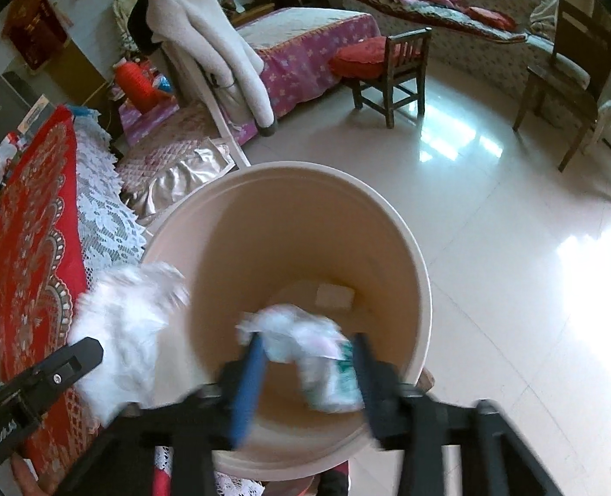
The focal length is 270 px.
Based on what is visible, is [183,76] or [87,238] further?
[183,76]

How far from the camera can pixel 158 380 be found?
0.655 ft

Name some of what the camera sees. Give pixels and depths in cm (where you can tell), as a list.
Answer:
- bin (413, 269): 17.2 cm
- crumpled wrapper (322, 364)

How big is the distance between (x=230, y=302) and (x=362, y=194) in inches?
10.04

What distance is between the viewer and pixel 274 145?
1281 millimetres

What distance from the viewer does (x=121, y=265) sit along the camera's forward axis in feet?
1.12

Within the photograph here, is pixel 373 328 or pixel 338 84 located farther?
pixel 338 84

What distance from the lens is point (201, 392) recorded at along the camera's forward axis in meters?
0.07

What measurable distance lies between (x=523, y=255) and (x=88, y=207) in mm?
1302

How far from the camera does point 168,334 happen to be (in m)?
0.25

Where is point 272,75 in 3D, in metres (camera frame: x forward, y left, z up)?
(1.122, 0.159, 0.867)

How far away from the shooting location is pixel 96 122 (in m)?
0.75

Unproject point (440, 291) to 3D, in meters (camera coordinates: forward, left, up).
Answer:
(0.819, -0.460, -0.139)

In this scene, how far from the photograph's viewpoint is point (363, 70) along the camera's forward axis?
3.087 feet

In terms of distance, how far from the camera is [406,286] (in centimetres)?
18.8

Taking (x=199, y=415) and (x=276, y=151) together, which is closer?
(x=199, y=415)

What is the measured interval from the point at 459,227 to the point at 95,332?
3.508ft

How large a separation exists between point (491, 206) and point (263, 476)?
1161 millimetres
